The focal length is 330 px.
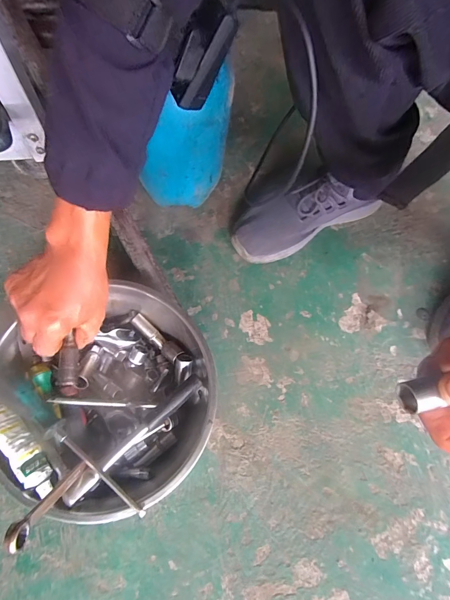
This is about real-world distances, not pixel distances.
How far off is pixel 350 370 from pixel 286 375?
0.095 meters

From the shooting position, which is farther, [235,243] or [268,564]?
[235,243]

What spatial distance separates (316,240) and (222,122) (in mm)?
232

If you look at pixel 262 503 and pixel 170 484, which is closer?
pixel 170 484

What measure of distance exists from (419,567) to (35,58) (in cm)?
78.0

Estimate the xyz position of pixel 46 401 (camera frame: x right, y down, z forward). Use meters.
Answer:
(-0.204, 0.116, 0.342)

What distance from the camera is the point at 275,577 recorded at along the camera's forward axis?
14.29 inches

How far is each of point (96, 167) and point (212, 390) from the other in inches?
9.92

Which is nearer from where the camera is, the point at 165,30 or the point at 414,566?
the point at 165,30

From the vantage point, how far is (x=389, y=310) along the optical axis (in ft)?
1.721

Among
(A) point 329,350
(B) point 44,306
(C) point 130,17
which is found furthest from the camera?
(A) point 329,350

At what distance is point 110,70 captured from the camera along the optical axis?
238 mm

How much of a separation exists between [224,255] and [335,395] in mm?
265

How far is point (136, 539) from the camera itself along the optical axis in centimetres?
35.7

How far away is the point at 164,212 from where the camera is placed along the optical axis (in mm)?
538

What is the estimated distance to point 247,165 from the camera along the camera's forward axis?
608mm

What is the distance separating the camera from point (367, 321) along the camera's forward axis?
1.683ft

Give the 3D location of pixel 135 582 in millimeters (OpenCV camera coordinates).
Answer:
(-106, 335, 340)

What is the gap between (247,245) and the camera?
1.667ft

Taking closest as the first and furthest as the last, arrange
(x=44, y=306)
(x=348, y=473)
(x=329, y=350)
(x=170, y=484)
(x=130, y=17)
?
(x=130, y=17)
(x=44, y=306)
(x=170, y=484)
(x=348, y=473)
(x=329, y=350)

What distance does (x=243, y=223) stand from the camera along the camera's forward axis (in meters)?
0.520

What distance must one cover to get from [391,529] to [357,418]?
138 millimetres

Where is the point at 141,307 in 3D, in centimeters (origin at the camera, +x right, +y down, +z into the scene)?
(-11.4, 1.3, 43.3)
